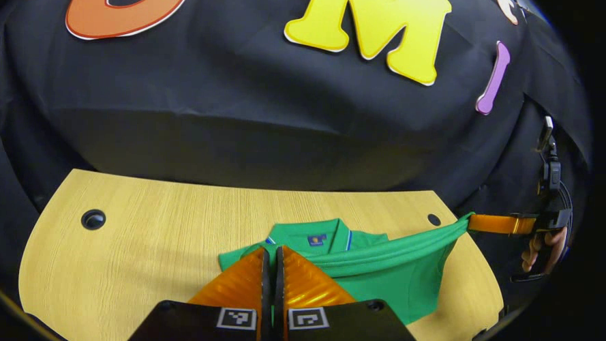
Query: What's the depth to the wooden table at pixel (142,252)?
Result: Estimated at 9.8 inches.
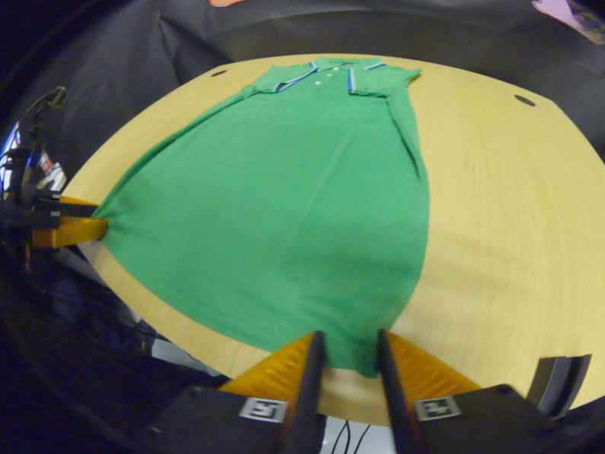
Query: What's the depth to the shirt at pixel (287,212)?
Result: Estimated at 7.8 inches.
